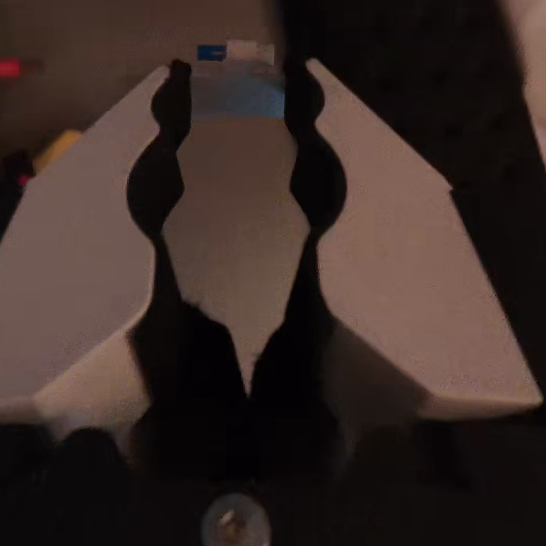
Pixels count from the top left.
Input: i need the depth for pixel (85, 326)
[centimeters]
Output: 7.4 centimeters.
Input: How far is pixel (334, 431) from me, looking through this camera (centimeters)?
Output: 21.6 centimeters.
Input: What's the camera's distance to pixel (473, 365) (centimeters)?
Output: 7.4 centimeters.
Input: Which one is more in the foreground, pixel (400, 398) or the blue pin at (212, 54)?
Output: Pixel (400, 398).
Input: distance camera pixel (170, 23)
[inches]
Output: 7.9 inches.
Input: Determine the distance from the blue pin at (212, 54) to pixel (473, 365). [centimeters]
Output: 9.6 centimeters.
